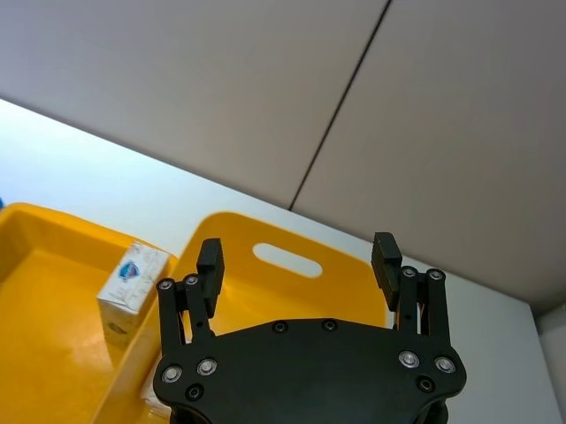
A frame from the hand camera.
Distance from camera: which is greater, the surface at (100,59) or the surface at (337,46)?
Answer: the surface at (100,59)
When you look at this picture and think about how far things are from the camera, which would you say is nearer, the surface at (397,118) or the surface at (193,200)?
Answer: I'd say the surface at (397,118).
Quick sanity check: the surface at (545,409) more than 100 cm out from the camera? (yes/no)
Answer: No.
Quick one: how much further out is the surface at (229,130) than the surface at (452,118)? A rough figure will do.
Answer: by 8 cm
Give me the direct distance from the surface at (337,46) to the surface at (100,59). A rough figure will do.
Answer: They're about 30 cm apart.
